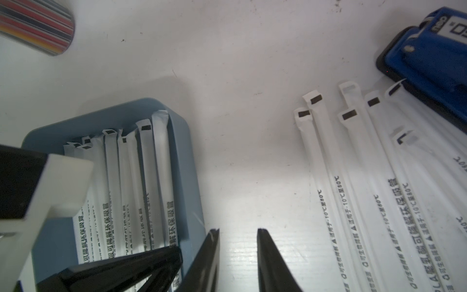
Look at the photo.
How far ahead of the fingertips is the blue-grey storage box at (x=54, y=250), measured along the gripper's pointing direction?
Roughly 0.052 m.

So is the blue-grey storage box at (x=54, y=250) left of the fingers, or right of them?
Left.

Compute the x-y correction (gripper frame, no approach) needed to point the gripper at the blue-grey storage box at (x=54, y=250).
Left by 0.204 m, down by 0.094 m.

